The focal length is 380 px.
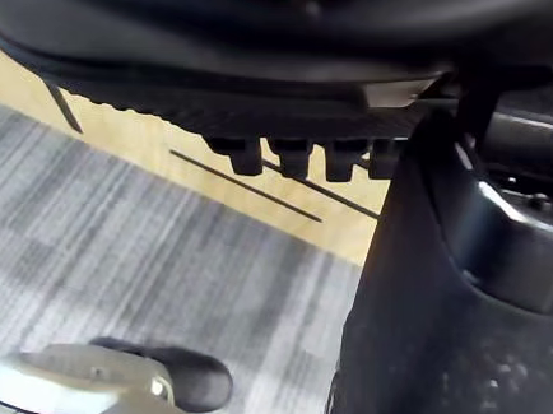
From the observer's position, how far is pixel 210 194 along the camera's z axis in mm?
620

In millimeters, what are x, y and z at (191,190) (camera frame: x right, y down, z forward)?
(-136, -26, 636)

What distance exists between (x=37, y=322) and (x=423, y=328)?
60.6cm

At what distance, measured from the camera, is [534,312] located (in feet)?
0.15

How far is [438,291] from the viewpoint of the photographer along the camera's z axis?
52 millimetres

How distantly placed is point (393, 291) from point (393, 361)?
0.01 m

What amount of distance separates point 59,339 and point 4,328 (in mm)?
66

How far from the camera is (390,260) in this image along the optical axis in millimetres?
63

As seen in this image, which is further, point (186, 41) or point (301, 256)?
point (301, 256)

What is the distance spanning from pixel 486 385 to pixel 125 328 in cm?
58.1

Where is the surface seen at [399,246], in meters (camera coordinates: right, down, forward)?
(0.020, 0.007, 0.060)

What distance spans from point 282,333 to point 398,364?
1.853ft

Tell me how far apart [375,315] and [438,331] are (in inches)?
0.60

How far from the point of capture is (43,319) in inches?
21.49

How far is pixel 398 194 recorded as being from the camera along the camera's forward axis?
6.3 centimetres

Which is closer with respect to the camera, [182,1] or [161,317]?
[182,1]

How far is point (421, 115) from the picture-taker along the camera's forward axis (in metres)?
0.06

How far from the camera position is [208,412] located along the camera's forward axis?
1.793ft

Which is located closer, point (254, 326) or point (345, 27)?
point (345, 27)

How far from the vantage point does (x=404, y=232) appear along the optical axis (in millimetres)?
59

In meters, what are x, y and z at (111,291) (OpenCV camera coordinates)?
(-0.233, 0.120, 0.576)
